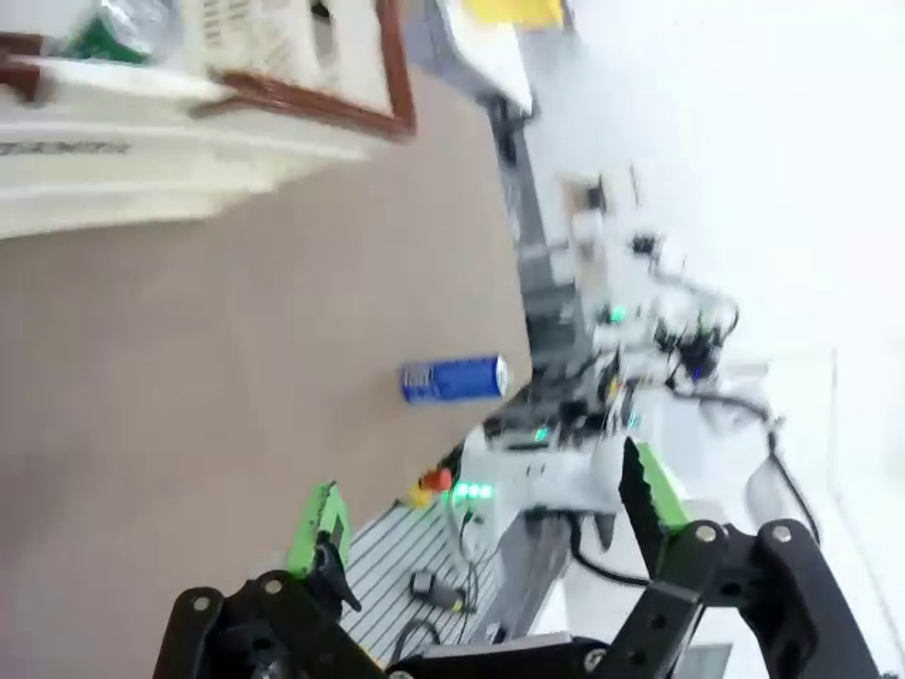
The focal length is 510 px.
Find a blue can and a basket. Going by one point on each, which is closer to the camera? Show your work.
Blue can: pixel (453, 379), depth ≈ 60.7 cm
Basket: pixel (171, 115), depth ≈ 16.5 cm
Depths: 16.5 < 60.7
Closer: basket
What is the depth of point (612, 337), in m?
2.682
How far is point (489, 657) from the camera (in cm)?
7.9
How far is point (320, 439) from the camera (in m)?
0.491
